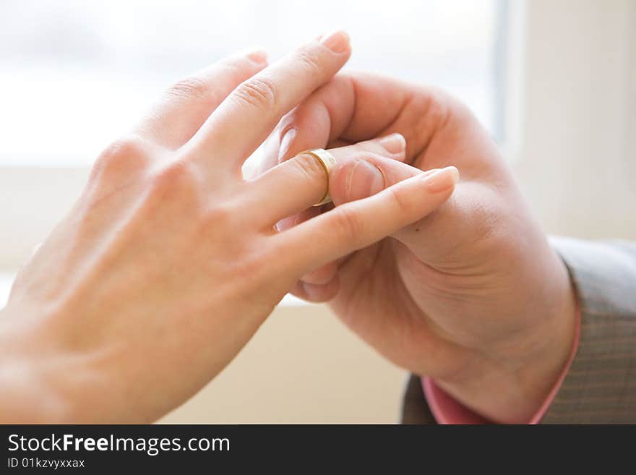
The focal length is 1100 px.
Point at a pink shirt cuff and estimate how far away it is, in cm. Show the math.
Location: (469, 416)
Endpoints: (433, 413), (573, 358)
Span in the image = √((573 - 433)² + (413 - 358)²) = 150 px
True span ≈ 6.8 cm
Depth = focal length × true span / span in the image = 1100 × 6.8 / 150 = 49.9 cm
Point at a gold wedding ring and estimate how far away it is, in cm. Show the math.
Location: (327, 168)
Endpoints: (321, 148), (327, 202)
Span in the image = √((327 - 321)² + (202 - 148)²) = 54 px
True span ≈ 1.9 cm
Depth = focal length × true span / span in the image = 1100 × 1.9 / 54 = 38.7 cm
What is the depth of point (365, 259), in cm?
46.5
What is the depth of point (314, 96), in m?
0.414
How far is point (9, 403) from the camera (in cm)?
30.5
